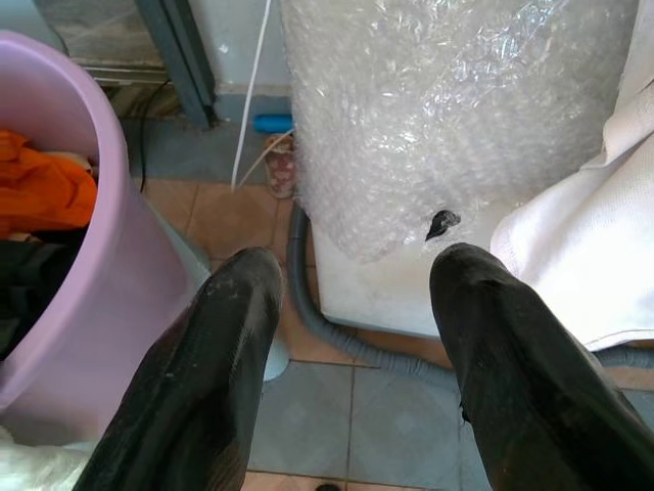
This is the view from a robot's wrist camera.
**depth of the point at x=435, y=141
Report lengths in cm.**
22.4 centimeters

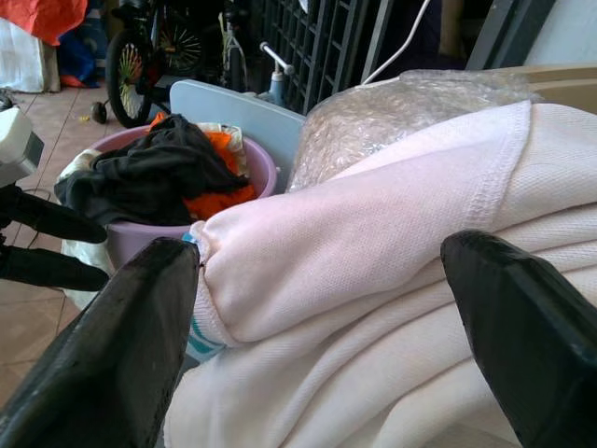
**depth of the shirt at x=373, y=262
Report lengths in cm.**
13.4 centimeters

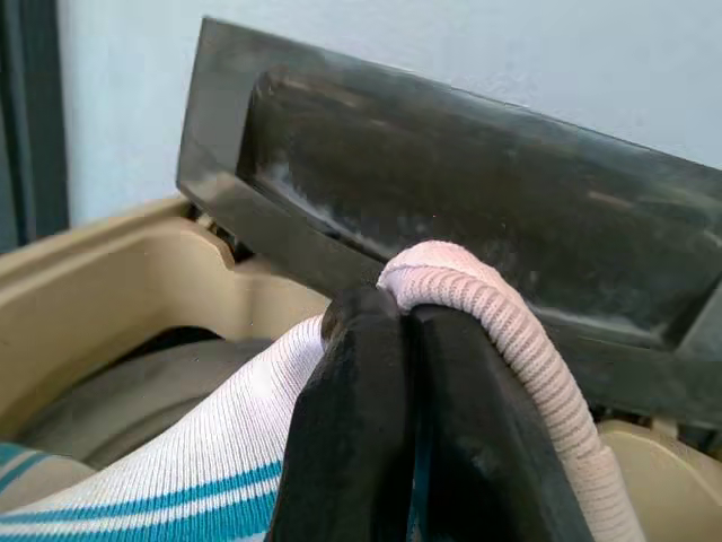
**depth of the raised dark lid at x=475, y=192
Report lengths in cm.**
32.0 centimeters

